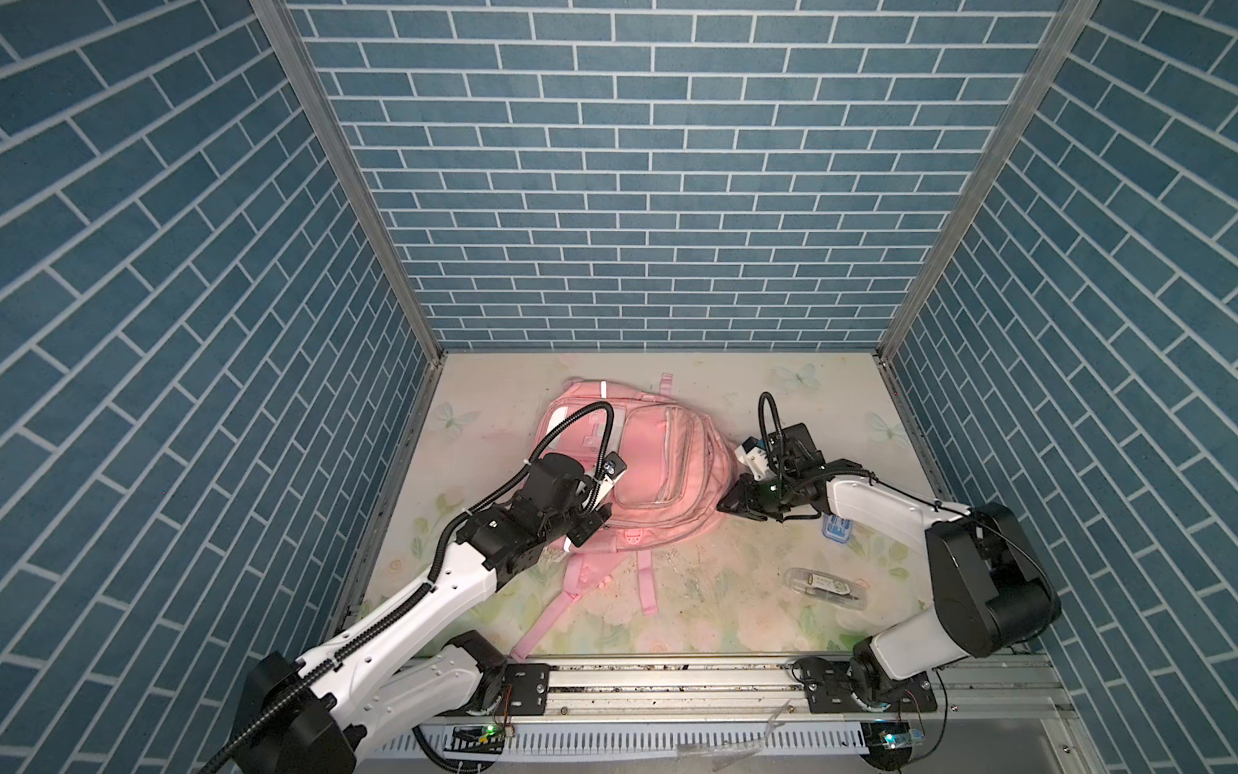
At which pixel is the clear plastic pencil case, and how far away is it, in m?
(847, 593), 0.837 m
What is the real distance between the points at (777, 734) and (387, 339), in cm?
106.1
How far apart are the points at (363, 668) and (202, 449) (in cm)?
40.2
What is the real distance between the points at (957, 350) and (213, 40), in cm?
134.0
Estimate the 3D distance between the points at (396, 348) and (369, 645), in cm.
80.4
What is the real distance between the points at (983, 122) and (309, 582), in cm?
142.2
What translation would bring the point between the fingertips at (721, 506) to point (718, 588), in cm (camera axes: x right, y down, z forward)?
-1.2, 13.9, -3.6
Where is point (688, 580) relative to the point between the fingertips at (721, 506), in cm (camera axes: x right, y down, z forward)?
-6.5, 12.7, -2.8
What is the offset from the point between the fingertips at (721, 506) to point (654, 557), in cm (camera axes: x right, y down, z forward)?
-12.8, 9.4, -0.6
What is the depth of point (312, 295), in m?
0.81
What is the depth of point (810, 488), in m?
0.68
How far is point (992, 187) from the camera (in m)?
0.91
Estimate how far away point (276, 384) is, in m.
0.73
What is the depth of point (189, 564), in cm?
58.7
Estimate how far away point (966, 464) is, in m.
0.98
